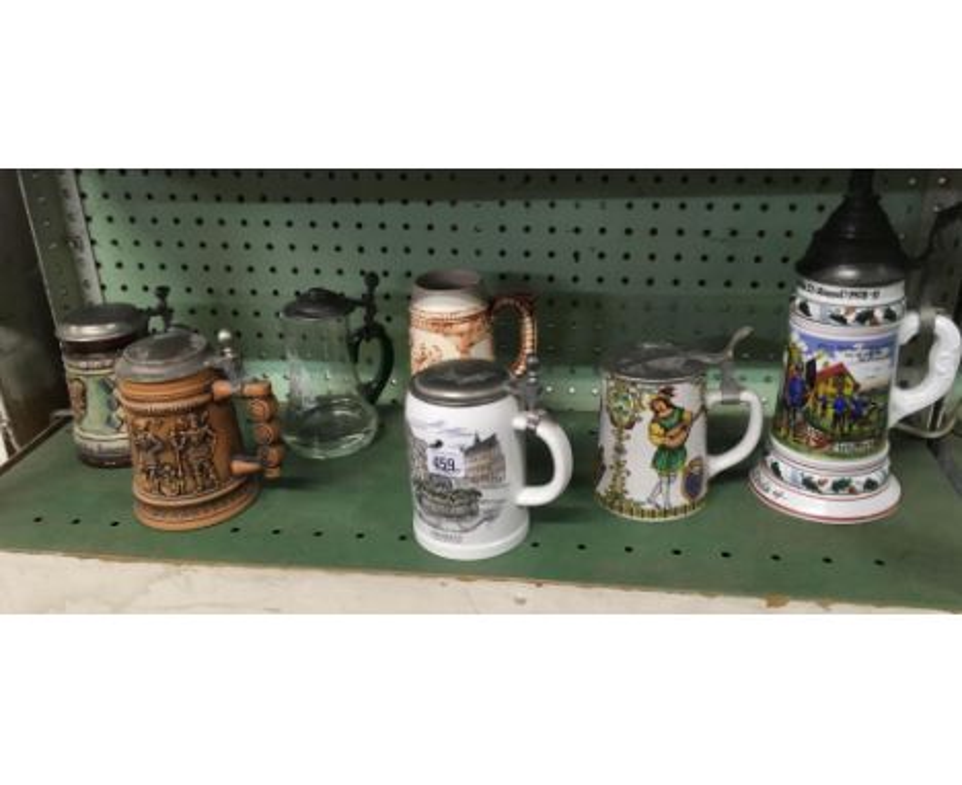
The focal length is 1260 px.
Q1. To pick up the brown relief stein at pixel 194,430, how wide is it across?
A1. 12.1 cm

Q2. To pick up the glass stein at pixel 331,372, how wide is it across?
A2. 9.5 cm

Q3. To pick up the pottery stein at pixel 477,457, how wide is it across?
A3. 12.5 cm

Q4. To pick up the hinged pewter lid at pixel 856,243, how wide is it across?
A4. 9.1 cm

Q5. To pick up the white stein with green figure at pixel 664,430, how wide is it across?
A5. 12.1 cm

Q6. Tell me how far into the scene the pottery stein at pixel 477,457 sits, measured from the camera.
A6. 97.0 cm

